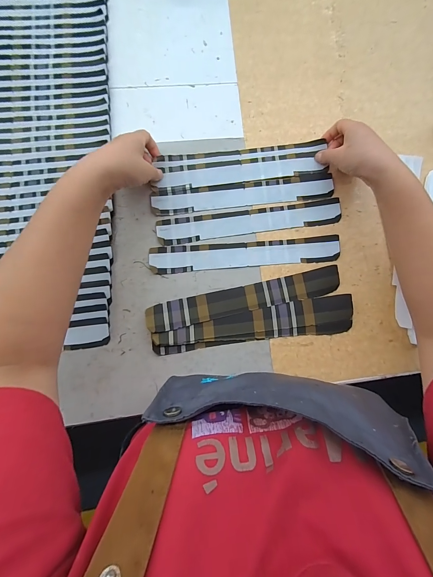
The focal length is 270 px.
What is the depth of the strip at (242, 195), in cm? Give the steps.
Edge pixels: (151, 208), (333, 183)
True size ≈ 26.5 cm
Size in pixels = √((333 − 151)² + (208 − 183)²) = 184 px
Distance from the camera = focal length × true size / size in pixels = 270 × 26.5 / 184 = 38.9 cm
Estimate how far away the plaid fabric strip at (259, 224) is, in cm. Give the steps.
Edge pixels: (155, 234), (340, 210)
True size ≈ 26.5 cm
Size in pixels = √((340 − 155)² + (234 − 210)²) = 187 px
Distance from the camera = focal length × true size / size in pixels = 270 × 26.5 / 187 = 38.3 cm
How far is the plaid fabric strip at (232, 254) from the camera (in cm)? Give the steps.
Edge pixels: (148, 261), (340, 248)
True size ≈ 26.7 cm
Size in pixels = √((340 − 148)² + (261 − 248)²) = 192 px
Distance from the camera = focal length × true size / size in pixels = 270 × 26.7 / 192 = 37.5 cm
